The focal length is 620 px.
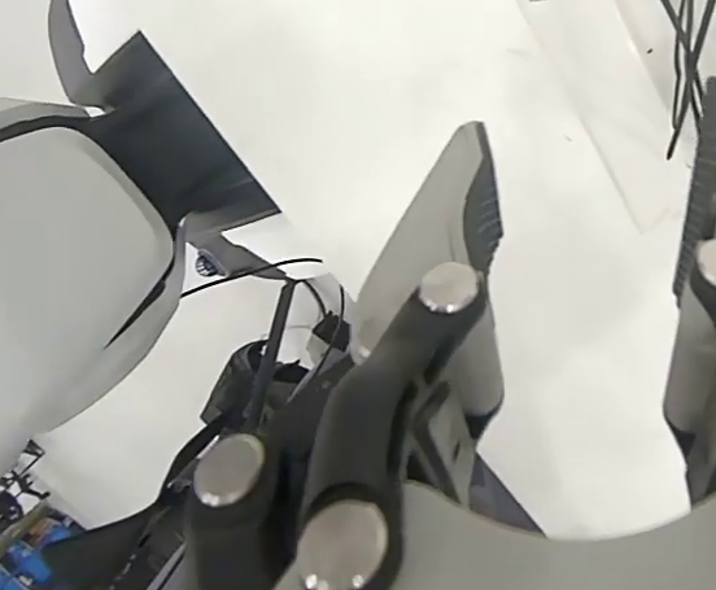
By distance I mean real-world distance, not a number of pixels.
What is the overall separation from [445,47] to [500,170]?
0.170ft

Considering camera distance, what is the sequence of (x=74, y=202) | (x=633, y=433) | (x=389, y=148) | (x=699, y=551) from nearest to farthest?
(x=699, y=551)
(x=389, y=148)
(x=633, y=433)
(x=74, y=202)

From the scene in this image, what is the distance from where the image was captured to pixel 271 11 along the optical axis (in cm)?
24.9

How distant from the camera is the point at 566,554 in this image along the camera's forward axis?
0.208ft

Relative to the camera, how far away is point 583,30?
0.166 m

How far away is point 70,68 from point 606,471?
1.086 meters

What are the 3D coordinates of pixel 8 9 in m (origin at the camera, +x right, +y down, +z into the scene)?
(-0.943, -0.758, 1.830)

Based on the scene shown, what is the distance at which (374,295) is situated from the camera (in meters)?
0.097

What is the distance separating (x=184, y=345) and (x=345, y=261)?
8.491ft

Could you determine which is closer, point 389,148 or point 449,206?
point 449,206

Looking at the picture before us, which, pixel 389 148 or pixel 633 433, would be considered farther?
pixel 633 433

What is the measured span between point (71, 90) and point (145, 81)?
0.280 metres

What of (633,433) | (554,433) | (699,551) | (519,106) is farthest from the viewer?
(554,433)

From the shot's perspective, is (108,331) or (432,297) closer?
(432,297)

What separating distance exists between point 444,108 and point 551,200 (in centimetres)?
5.3

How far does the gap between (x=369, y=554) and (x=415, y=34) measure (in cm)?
18.3

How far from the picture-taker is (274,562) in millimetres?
77

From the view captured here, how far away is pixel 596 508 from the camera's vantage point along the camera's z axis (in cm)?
36.3

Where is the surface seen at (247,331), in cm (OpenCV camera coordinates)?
(-34.8, 11.3, 241.0)

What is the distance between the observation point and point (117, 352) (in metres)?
0.560

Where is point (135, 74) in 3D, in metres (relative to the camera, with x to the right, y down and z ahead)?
(-0.307, -0.304, 0.934)

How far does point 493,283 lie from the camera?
10.94 inches

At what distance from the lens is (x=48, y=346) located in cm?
49.4
